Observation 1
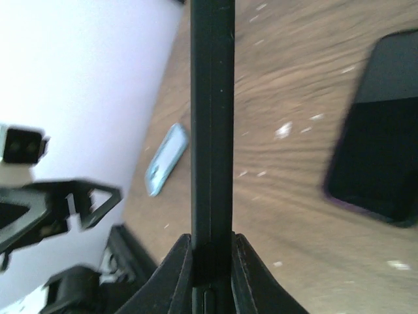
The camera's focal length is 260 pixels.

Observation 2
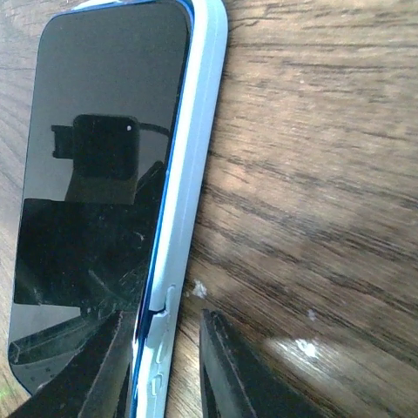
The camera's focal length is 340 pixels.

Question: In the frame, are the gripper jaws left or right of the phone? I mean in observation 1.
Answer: left

